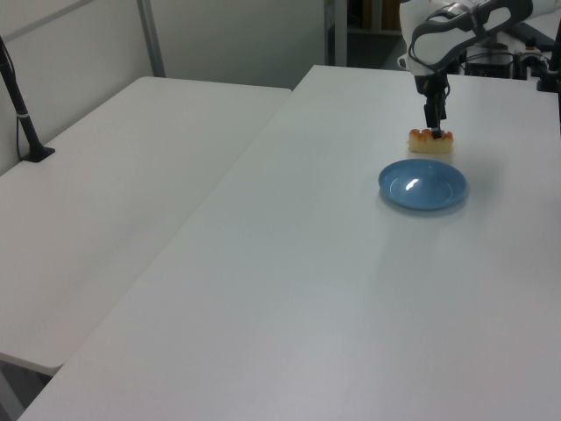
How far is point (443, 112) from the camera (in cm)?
140.1
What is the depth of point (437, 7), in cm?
116.4
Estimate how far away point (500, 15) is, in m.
0.998
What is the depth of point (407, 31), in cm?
121.7
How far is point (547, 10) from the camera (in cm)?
98.1
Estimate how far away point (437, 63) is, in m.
1.123
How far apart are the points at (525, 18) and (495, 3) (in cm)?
6.2
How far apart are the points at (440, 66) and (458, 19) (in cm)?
10.7
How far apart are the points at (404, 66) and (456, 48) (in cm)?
24.6
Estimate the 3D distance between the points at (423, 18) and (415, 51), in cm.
10.7
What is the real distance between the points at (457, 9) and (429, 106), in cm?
23.3
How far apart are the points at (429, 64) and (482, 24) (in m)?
0.139
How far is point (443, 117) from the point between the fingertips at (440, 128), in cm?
4.4
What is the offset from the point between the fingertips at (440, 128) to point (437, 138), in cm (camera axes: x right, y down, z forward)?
-1.7, 3.0, -3.5
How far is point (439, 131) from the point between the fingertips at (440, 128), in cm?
5.4
